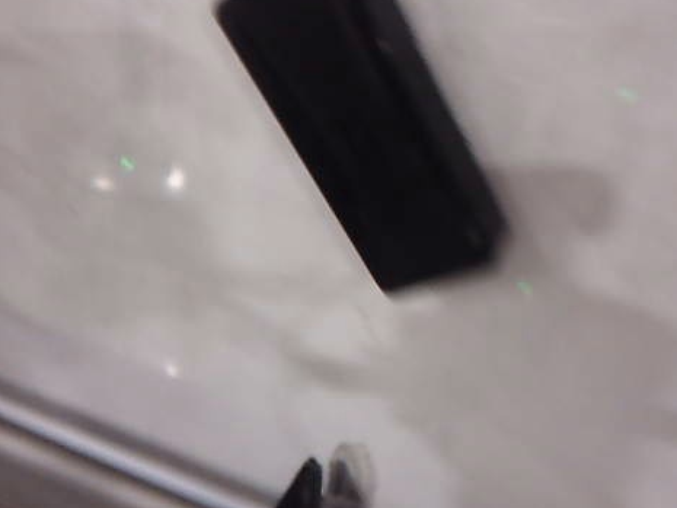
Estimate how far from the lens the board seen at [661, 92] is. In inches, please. 7.8
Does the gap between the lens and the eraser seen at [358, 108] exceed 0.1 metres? Yes
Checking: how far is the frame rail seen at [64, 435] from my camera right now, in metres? 0.421
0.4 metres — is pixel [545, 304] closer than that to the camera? Yes
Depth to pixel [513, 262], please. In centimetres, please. 24.8
